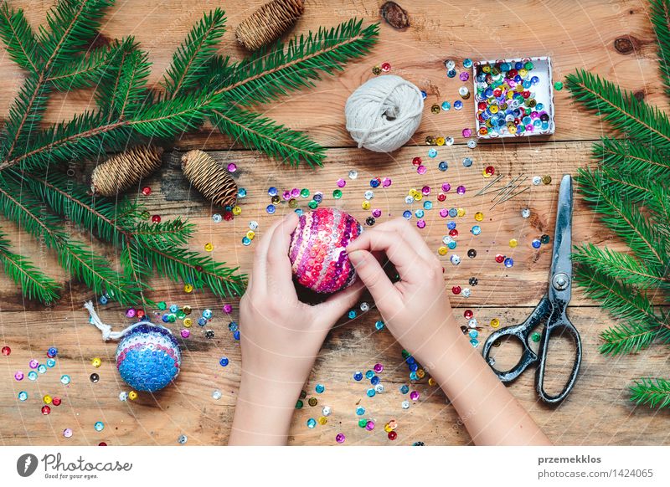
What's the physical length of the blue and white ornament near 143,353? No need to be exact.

11 cm.

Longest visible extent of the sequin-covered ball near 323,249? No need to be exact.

8 cm.

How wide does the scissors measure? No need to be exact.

8 cm.

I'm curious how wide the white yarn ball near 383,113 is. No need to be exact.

8 cm.

